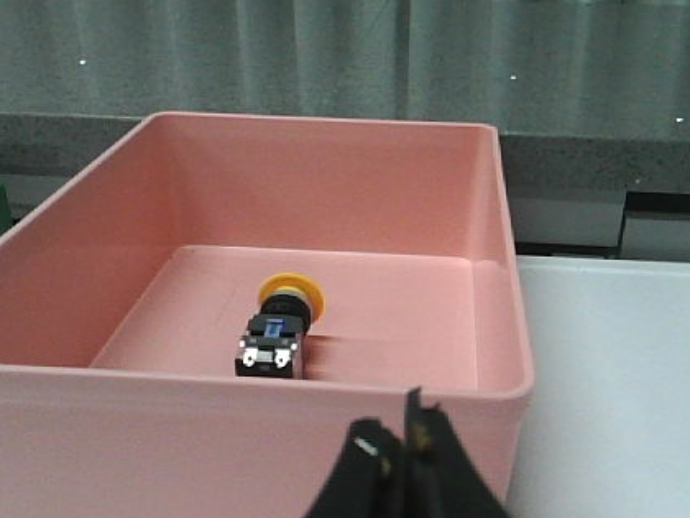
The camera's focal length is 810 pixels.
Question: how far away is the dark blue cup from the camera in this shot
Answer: I don't see any dark blue cup in this image.

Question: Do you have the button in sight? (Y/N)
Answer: Y

